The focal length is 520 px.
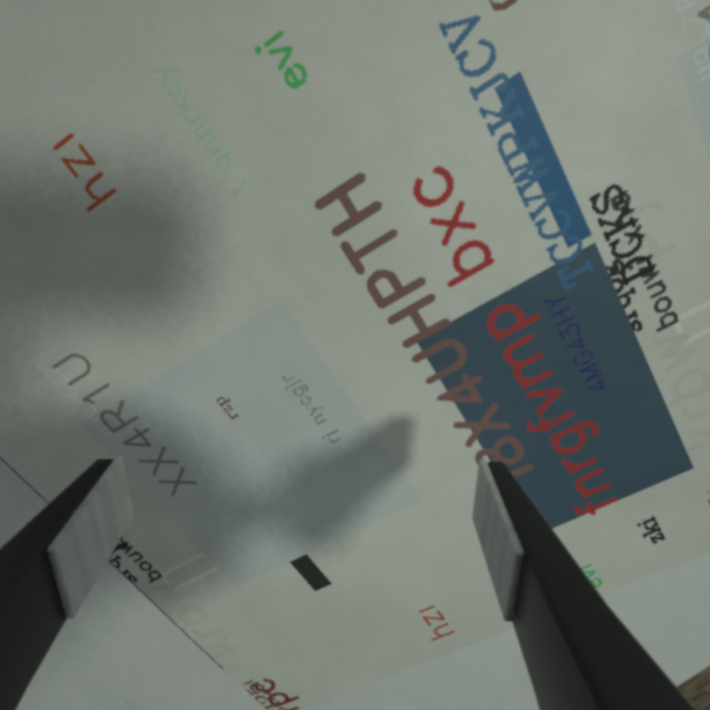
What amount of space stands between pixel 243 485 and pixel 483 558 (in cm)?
7.6

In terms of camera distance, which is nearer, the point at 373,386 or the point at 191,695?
the point at 373,386

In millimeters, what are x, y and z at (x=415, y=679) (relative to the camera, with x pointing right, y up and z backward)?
(26, -138, -219)

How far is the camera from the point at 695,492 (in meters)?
0.146

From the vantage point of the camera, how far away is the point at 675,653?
0.689ft

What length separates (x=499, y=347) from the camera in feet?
0.425

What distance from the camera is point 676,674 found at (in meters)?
0.215

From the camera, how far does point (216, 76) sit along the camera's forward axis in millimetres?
106

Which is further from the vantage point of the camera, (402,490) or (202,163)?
(402,490)

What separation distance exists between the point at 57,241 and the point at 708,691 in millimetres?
1981

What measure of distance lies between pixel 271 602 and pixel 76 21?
163mm

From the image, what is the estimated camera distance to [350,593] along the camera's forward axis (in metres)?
0.165

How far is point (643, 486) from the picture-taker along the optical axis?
14.6cm

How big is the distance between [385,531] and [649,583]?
115mm

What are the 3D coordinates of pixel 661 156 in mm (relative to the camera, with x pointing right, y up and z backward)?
(66, 43, -111)

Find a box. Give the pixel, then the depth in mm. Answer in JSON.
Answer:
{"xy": [356, 297], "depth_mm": 125}

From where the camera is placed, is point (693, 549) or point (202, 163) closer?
point (202, 163)

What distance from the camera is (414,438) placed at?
0.141 m
